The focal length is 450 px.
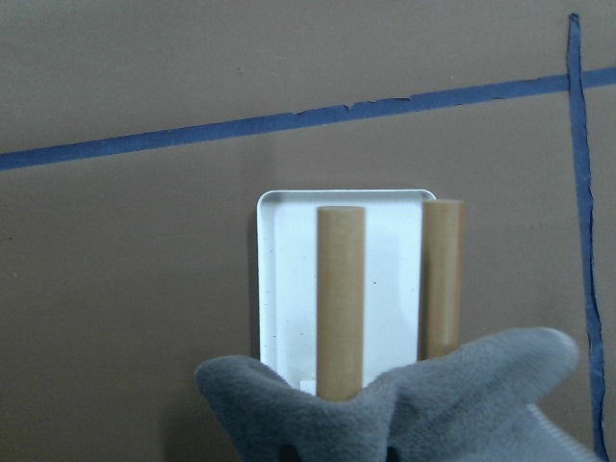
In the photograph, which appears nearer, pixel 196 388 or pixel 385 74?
pixel 385 74

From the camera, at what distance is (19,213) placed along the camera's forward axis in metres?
0.28

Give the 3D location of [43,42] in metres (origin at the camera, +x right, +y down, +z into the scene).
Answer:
(-0.157, -0.113, 0.265)

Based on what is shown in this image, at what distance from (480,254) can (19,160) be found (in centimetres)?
28.8

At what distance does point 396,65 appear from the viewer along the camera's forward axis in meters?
0.26

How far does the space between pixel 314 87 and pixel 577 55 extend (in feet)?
0.51

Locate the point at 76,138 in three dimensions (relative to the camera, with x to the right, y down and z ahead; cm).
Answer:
(-14.0, -5.8, 27.1)

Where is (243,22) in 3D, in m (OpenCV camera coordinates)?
(-0.038, -0.124, 0.262)

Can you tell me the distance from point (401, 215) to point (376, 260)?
0.103 feet

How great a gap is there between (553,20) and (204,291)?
26.3 centimetres

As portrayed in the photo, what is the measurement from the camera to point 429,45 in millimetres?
262

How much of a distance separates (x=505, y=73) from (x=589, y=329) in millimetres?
166

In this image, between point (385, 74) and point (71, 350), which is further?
point (71, 350)

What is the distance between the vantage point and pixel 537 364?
15.8 centimetres

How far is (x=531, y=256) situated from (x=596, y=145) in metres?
0.08

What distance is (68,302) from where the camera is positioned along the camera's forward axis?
0.924ft

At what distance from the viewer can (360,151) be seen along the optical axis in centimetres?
26.9

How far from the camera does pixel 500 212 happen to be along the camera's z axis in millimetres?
272

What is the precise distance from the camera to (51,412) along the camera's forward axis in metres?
0.29

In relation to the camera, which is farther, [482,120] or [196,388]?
[196,388]

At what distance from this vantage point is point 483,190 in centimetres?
27.1
